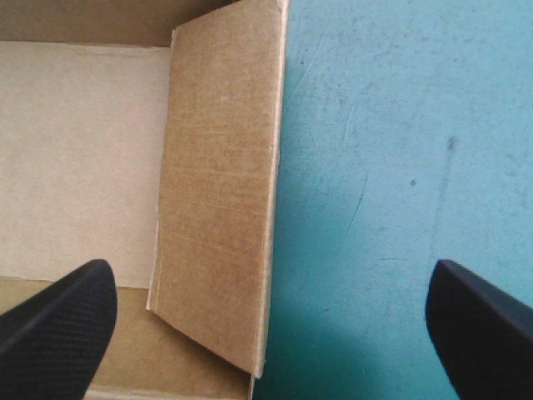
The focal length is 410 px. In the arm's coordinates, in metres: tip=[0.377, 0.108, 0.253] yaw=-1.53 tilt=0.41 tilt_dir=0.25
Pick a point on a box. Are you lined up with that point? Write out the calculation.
Box: pixel (139, 149)
Where the gripper would land: (288, 235)
Offset right in the picture ≈ -0.111 m
Offset up in the picture ≈ 0.060 m
Picture right, in the arm's axes = (cos(yaw), sin(yaw)) = (cos(-1.53), sin(-1.53)) = (0.041, -0.999)
Picture up, in the arm's axes = (-sin(yaw), cos(yaw)) = (0.999, 0.041)
Move = offset right * picture right + offset up * picture up = -0.111 * (0.041, -0.999) + 0.060 * (0.999, 0.041) = (0.055, 0.113) m
Goal = tip + move = (0.377, 0.108) + (0.055, 0.113) = (0.432, 0.221) m
Length of the move = sqrt(0.055^2 + 0.113^2) = 0.126 m
Lined up (within 0.02 m)? 0.126 >= 0.02, so no
